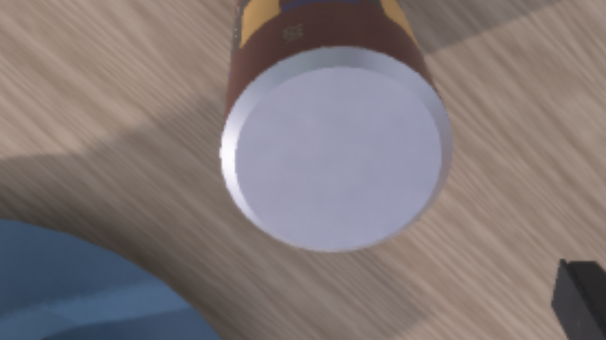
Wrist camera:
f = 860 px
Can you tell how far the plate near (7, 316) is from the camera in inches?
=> 16.2 inches
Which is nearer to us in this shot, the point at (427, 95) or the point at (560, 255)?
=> the point at (427, 95)
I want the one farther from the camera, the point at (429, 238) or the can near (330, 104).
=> the point at (429, 238)
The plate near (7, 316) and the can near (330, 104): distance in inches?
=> 9.7 inches
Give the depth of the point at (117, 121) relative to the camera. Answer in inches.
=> 14.6 inches
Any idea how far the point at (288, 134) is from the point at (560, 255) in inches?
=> 8.5 inches
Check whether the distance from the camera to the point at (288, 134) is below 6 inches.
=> no
